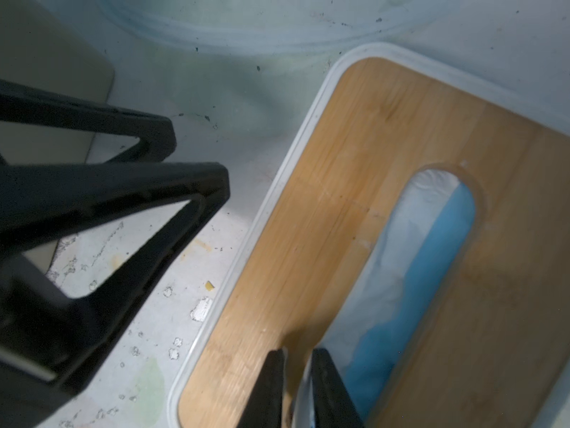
What is the depth value of the spot at [269, 102]? (in cm) Just the number.
Answer:
17.2
What's the depth of the spot at [306, 200] in this frame? (in cm) Just the number.
Answer:
11.2
Estimate the distance that separates the spot at [379, 37] and the spot at [505, 141]. (in cm) Just the number.
Answer:
10.8
Give the depth of the spot at [505, 141] relative to the camera. (in cm) Just the number.
Answer:
9.5
How far would I have to move to get from the spot at [269, 102] to the spot at [58, 103] in a straight line? (in cm) Just the number.
Answer:
11.4
If I'm looking through this camera, how far away is the spot at [379, 37]? (in cm) Just the number.
Answer:
16.0
Compute the depth of the spot at [122, 389] in camera coordinates. (in cm) Just the number.
Answer:
17.8
From this vantage point, how far off is the spot at [268, 407]? (in cm) Just the number.
Answer:
6.4
